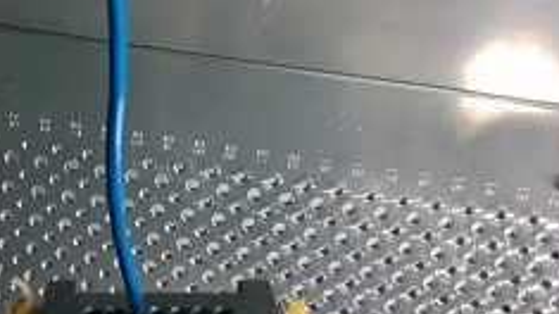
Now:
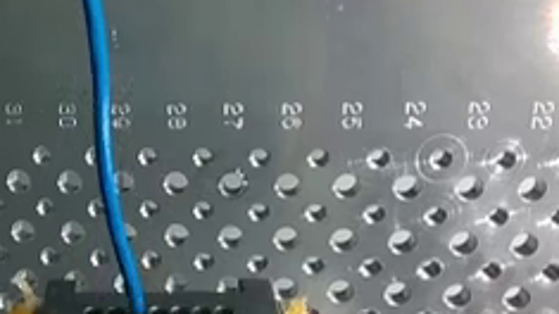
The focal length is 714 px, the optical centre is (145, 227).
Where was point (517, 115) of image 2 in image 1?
[218, 149]
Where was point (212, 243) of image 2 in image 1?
[57, 198]
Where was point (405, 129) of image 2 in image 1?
[163, 148]
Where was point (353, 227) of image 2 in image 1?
[133, 198]
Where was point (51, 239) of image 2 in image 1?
out of view
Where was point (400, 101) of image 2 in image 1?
[161, 133]
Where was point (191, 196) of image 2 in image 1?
[48, 169]
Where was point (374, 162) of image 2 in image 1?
[146, 164]
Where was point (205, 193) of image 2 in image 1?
[56, 169]
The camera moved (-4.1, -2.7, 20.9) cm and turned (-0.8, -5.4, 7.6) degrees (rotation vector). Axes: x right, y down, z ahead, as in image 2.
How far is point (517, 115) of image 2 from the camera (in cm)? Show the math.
In image 1: (218, 149)
Lens distortion: small
With the camera's turn undone = (218, 149) rotated by (0.8, 5.4, -7.6) degrees = (275, 124)
Disparity in x = 275 - 517 = -242 px
Pixels from centre = 275 - 145 = 130 px
Depth = (focal length × move right - pixels from centre × move ahead) / disparity = (714 × (-4.1) - 130 × 20.9) / (-242) = (-2927.4 - 2717) / (-242) = -5644.4 / (-242) = 23.3 cm
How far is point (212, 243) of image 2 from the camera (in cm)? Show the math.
In image 1: (57, 198)
Lens distortion: small
With the camera's turn undone = (57, 198) rotated by (0.8, 5.4, -7.6) degrees = (121, 196)
Disparity in x = 121 - 212 = -91 px
Pixels from centre = 121 - 145 = -24 px
Depth = (focal length × move right - pixels from centre × move ahead) / disparity = (714 × (-4.1) - (-24) × 20.9) / (-91) = (-2927.4 - (-501.6)) / (-91) = -2425.8 / (-91) = 26.7 cm
